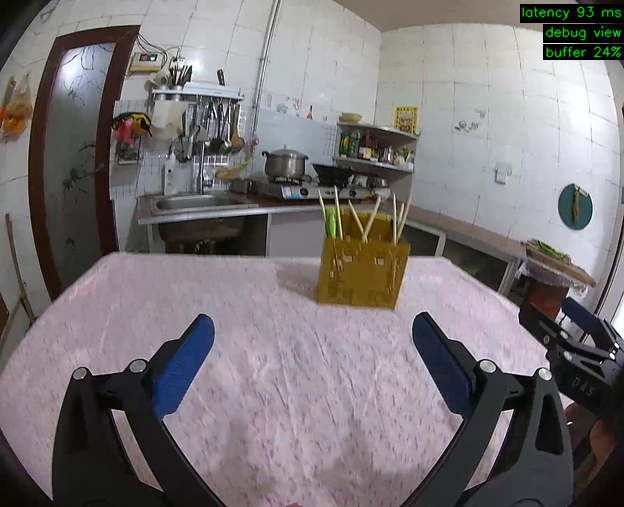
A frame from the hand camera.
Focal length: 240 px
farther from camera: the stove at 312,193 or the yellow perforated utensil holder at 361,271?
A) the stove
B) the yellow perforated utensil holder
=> A)
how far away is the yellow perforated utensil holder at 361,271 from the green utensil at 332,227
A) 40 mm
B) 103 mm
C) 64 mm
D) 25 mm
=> B)
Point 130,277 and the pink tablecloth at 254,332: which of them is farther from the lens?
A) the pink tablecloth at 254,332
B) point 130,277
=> B)
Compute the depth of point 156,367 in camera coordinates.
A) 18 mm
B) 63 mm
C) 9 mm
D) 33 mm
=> B)
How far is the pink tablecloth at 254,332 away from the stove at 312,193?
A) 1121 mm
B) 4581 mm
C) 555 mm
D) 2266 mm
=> A)
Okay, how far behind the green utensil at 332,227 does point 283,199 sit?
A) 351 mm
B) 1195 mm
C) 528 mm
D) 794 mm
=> D)
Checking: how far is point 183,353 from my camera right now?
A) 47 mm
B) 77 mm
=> B)
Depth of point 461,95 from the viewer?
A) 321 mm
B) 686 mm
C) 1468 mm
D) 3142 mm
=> C)
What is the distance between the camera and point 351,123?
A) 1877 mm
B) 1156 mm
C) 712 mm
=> A)
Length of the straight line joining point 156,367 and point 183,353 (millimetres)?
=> 15 mm.
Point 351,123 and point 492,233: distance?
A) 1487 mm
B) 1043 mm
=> A)
